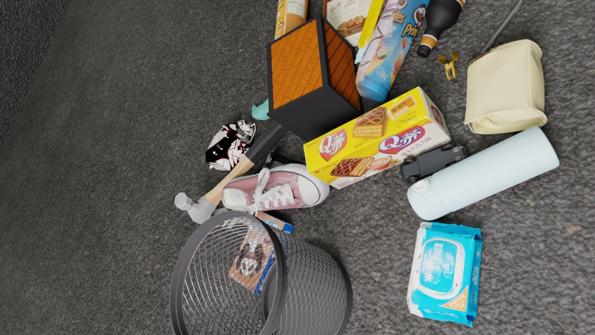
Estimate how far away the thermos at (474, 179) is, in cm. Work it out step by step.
Edge pixels: (409, 204), (551, 143)
Physical span parallel to the image plane ≈ 23.0 cm
Span in pixels = √((551 − 409)² + (204 − 143)²) = 155 px
Focal length ≈ 430 px
Distance = focal length × physical span ÷ span in pixels = 430 × 23.0 ÷ 155 = 63.8 cm
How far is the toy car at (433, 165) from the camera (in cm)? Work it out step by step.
Edge pixels: (401, 176), (464, 145)
Physical span parallel to the image plane ≈ 11.5 cm
Span in pixels = √((464 − 401)² + (176 − 145)²) = 70 px
Distance = focal length × physical span ÷ span in pixels = 430 × 11.5 ÷ 70 = 70.6 cm
